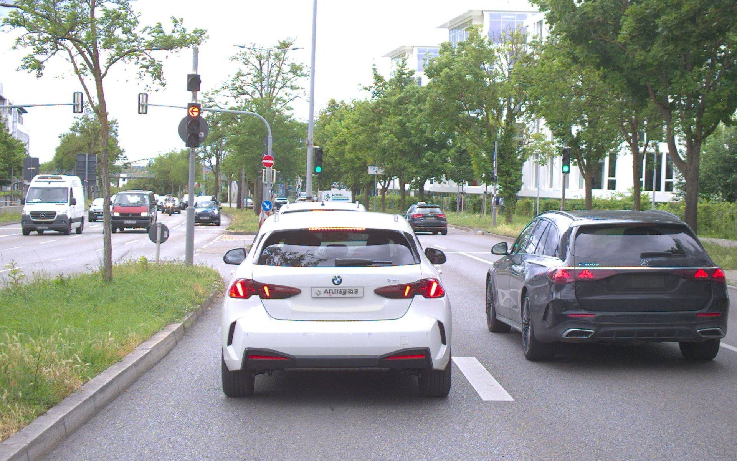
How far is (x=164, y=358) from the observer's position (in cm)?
1249

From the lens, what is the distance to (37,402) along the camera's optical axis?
8.71 metres

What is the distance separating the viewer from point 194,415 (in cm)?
961

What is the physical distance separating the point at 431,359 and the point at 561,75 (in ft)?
108

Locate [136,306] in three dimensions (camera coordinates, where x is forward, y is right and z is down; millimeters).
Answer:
(15840, -2764, 961)

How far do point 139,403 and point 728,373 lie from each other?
5.57 metres

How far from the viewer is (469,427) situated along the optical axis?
9.22 m

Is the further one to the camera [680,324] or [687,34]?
[687,34]

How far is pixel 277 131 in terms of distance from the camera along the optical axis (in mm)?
70593

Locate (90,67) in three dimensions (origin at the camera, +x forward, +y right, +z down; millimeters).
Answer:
(19259, -4036, -2298)

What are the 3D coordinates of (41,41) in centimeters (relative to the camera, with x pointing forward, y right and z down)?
(1977, -488, -275)

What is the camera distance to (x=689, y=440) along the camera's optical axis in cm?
878

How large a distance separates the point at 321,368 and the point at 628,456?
8.04ft

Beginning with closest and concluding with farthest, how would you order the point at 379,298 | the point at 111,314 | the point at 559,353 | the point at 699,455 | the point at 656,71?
the point at 699,455, the point at 379,298, the point at 559,353, the point at 111,314, the point at 656,71

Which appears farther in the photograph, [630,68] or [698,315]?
[630,68]

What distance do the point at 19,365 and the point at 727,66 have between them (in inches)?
1147

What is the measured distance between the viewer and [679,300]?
11.3 m

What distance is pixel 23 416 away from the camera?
26.8 ft

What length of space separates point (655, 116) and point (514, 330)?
27.8 metres

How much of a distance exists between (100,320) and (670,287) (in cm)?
634

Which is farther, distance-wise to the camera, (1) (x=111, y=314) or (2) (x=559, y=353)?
(1) (x=111, y=314)

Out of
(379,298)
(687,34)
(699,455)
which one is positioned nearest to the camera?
(699,455)

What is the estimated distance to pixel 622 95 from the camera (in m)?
42.4
